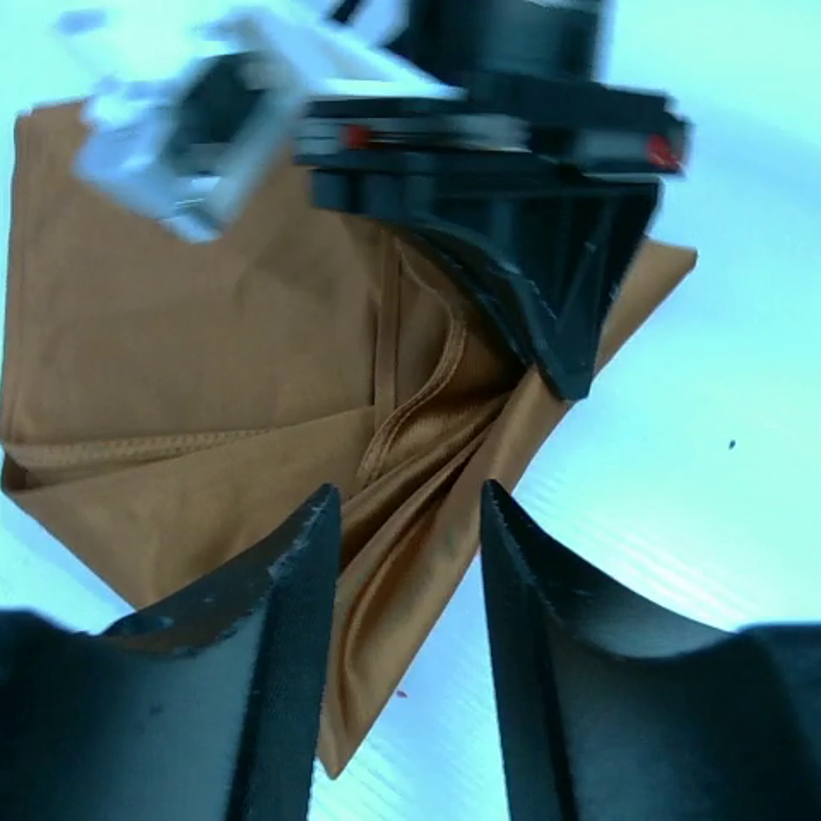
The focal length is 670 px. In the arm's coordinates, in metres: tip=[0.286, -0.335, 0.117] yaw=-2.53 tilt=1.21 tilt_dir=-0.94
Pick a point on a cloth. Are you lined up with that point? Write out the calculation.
Cloth: at (190, 385)
Where the gripper would land if lowered vertically: (424, 551)
Error right in the image ~ -0.095 m
Error up in the image ~ 0.069 m
Image right, in the arm's axes = (cos(yaw), sin(yaw)) = (cos(-2.53), sin(-2.53)) = (-0.819, -0.574)
Image up, in the arm's axes = (-sin(yaw), cos(yaw)) = (0.574, -0.819)
Move = error right * image right + error up * image up = -0.095 * (-0.819, -0.574) + 0.069 * (0.574, -0.819) = (0.117, -0.002) m
New position = tip + move = (0.286, -0.335) + (0.117, -0.002) = (0.403, -0.337) m
Length of the move = sqrt(0.117**2 + (-0.002)**2) = 0.117 m
Lined up (within 0.02 m)? 0.117 >= 0.02, so no
